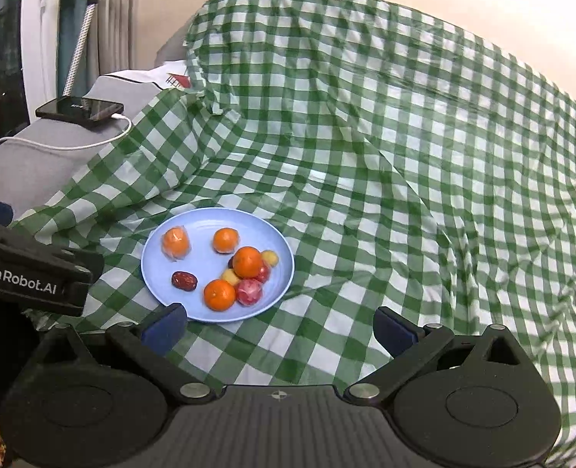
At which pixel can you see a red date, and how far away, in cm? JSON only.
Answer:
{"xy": [184, 280], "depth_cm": 32.4}

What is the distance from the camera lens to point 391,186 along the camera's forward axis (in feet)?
1.747

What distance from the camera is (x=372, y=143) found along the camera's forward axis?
1.865 ft

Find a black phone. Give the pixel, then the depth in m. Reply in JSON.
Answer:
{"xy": [79, 108], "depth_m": 0.329}

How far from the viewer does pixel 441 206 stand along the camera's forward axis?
55.2 centimetres

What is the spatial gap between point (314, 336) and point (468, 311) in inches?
10.19

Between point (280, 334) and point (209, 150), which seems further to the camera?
point (209, 150)

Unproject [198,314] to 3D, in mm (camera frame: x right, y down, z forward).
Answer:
(-101, 91, 306)

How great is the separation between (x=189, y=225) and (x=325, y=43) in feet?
1.676

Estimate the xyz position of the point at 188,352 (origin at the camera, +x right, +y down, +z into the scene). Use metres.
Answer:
(-0.105, 0.125, 0.275)

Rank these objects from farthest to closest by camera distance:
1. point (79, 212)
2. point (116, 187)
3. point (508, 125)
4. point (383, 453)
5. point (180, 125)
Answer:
1. point (508, 125)
2. point (180, 125)
3. point (116, 187)
4. point (79, 212)
5. point (383, 453)

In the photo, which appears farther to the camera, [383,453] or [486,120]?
[486,120]

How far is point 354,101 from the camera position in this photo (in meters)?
0.564

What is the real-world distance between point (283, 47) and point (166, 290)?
1.932ft

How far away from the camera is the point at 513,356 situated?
62 millimetres

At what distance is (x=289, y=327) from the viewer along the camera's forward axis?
0.324 metres

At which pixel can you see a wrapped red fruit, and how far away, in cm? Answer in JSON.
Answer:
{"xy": [249, 292], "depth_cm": 32.1}

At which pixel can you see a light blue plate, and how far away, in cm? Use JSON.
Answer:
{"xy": [202, 223], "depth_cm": 41.6}

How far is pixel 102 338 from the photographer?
0.250 ft

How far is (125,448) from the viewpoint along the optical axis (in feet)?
0.109

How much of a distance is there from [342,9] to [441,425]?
76.4 centimetres
